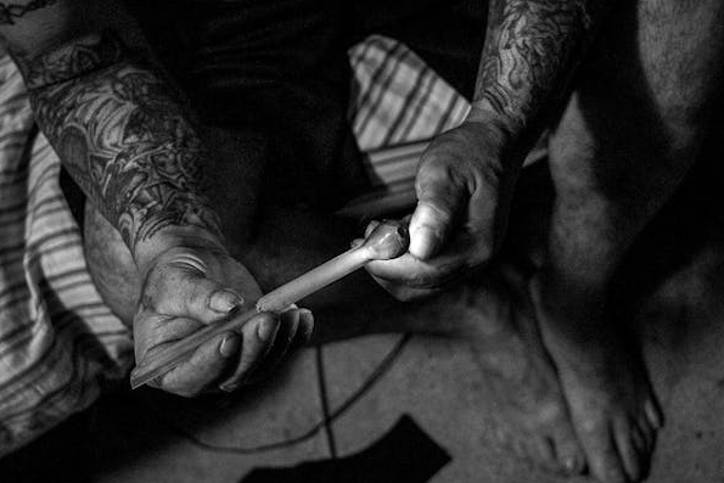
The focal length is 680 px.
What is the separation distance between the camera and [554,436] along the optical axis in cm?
86

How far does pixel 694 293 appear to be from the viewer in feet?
3.04

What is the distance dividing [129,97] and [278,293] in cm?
37

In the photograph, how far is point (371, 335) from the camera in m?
1.01

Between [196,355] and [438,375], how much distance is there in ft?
1.89

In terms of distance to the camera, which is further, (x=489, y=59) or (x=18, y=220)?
(x=18, y=220)

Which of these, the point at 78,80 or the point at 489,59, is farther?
the point at 78,80

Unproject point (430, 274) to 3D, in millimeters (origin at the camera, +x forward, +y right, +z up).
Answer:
(501, 50, -24)

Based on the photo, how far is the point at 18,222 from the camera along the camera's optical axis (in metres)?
0.85

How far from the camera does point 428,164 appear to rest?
0.49m

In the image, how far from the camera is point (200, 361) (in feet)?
1.51

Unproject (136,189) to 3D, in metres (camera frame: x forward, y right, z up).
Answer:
(0.65, -0.21, 0.05)

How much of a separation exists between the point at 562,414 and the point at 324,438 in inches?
13.1

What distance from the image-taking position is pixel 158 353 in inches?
19.0

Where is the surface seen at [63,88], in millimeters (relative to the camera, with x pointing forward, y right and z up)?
(752, -321, 165)

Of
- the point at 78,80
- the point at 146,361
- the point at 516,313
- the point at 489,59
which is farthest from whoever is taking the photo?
the point at 516,313

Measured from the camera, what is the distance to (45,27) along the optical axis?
2.40 feet

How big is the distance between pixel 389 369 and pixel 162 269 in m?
0.53

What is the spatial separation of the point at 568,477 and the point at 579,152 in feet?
1.37

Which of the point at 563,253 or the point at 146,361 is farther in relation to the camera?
the point at 563,253

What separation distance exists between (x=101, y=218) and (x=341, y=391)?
0.44 m

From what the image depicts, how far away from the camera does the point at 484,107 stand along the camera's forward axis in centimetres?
60

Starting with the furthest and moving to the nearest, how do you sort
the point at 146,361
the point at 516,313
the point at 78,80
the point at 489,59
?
the point at 516,313, the point at 78,80, the point at 489,59, the point at 146,361
